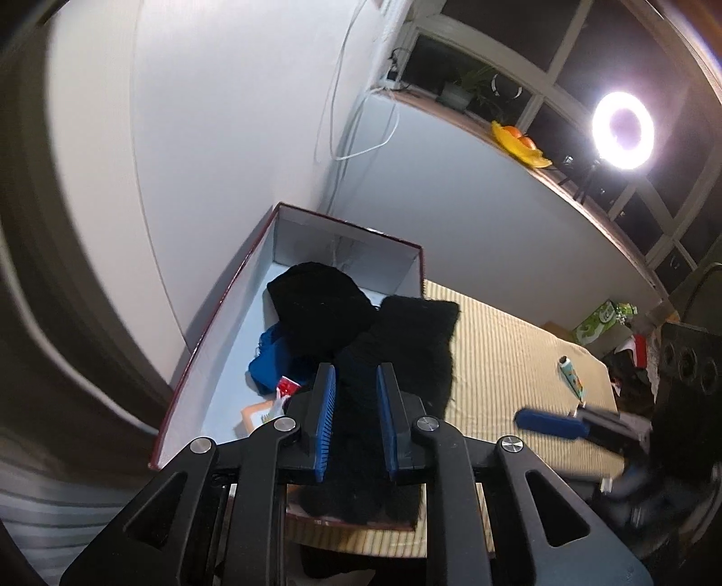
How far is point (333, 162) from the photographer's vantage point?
0.61m

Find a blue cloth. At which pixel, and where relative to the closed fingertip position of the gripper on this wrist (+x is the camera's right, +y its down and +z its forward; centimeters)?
[271,360], offset (-8.3, 2.6, 13.0)

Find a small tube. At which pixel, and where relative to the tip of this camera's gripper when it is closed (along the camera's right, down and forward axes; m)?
(570, 376), offset (0.410, 0.112, 0.270)

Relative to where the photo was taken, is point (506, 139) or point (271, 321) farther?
point (506, 139)

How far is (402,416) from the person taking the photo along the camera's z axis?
83mm

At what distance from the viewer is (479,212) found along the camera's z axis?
68.7 centimetres

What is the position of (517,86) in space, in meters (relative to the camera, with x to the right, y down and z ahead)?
(0.774, -1.026, 0.863)

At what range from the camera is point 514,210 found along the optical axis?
65.6 cm

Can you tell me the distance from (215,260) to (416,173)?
0.59 metres

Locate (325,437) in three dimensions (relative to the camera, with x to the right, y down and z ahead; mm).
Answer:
(-9, 42, 77)

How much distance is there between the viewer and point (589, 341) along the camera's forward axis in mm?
829

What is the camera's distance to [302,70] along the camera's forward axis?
0.617 feet

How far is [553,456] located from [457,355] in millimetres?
241

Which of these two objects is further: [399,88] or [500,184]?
[399,88]

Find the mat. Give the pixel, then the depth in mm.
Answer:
(505, 355), 397 mm

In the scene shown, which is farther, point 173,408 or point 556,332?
point 556,332

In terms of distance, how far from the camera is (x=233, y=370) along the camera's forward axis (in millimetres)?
269

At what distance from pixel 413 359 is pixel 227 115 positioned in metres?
0.21

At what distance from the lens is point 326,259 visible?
1.194ft

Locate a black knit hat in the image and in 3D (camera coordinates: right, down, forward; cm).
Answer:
(319, 302), at (-3.7, 0.3, 28.0)

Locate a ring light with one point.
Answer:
[623, 131]

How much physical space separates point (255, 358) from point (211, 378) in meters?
0.05

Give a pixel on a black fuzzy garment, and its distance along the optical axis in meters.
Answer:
[405, 341], 0.218 meters
